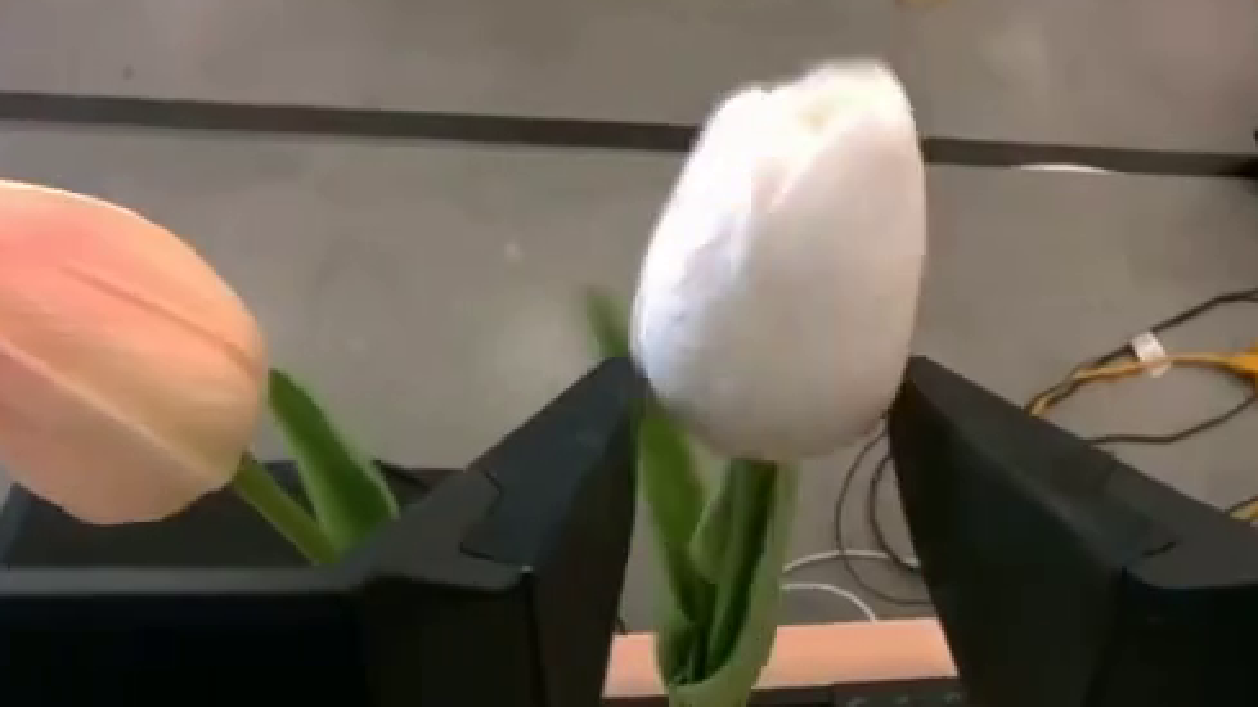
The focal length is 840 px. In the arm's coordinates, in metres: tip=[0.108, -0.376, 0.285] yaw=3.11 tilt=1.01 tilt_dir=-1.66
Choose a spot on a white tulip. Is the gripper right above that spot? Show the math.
White tulip: at (788, 278)
Going straight down, the gripper lands at: (786, 398)
Offset right in the image: about -0.004 m
Offset up in the image: about 0.002 m
Image right, in the arm's axes = (cos(yaw), sin(yaw)) = (cos(3.11), sin(3.11)) = (-1.000, 0.032)
Image up, in the arm's axes = (-sin(yaw), cos(yaw)) = (-0.032, -1.000)
Move = offset right * image right + offset up * image up = -0.004 * (-1.000, 0.032) + 0.002 * (-0.032, -1.000) = (0.004, -0.002) m
Goal = tip + move = (0.108, -0.376) + (0.004, -0.002) = (0.112, -0.378) m
Distance to move = sqrt(0.004^2 + (-0.002)^2) = 0.004 m
Lined up (within 0.02 m)? 0.004 < 0.02, so yes
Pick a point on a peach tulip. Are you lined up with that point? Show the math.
Peach tulip: at (68, 343)
Going straight down, the gripper lands at: (786, 398)
Offset right in the image: about -0.085 m
Offset up in the image: about -0.003 m
Image right, in the arm's axes = (cos(yaw), sin(yaw)) = (cos(3.11), sin(3.11)) = (-1.000, 0.032)
Image up, in the arm's axes = (-sin(yaw), cos(yaw)) = (-0.032, -1.000)
Move = offset right * image right + offset up * image up = -0.085 * (-1.000, 0.032) + (-0.003) * (-0.032, -1.000) = (0.085, 0.000) m
Goal = tip + move = (0.108, -0.376) + (0.085, 0.000) = (0.193, -0.376) m
Distance to move = sqrt(0.085^2 + 0.000^2) = 0.085 m
Lined up (within 0.02 m)? 0.085 >= 0.02, so no
